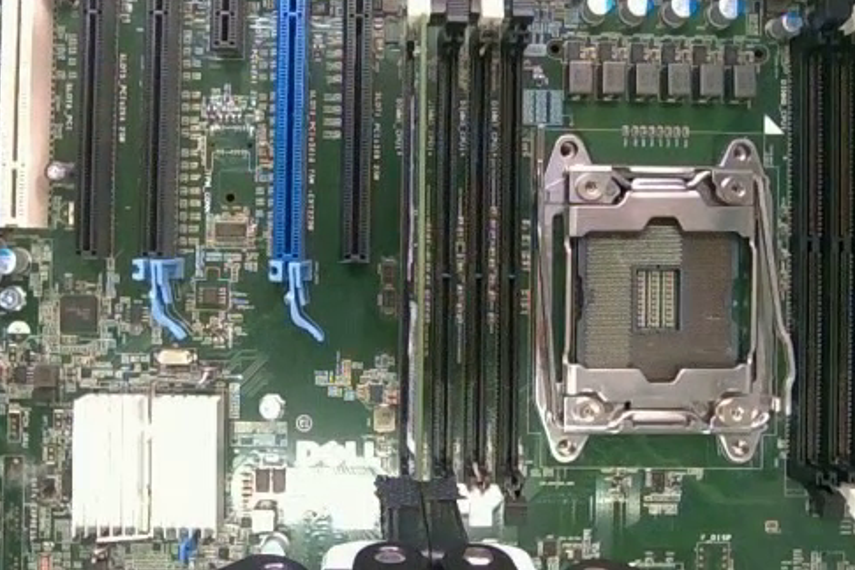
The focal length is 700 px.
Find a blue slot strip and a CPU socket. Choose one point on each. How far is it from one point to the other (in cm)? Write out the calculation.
Blue slot strip: at (289, 269), depth ≈ 20.9 cm
CPU socket: at (661, 332), depth ≈ 22.0 cm
Offset across the image ≈ 11.8 cm
Depth offset = 22.0 - 20.9 = 1.1 cm
Distance = √(offset across the image² + depth offset²) = √(11.8² + 1.1²) = 11.9 cm
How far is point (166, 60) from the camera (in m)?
0.216
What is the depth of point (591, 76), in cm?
21.8
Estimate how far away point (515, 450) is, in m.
0.218
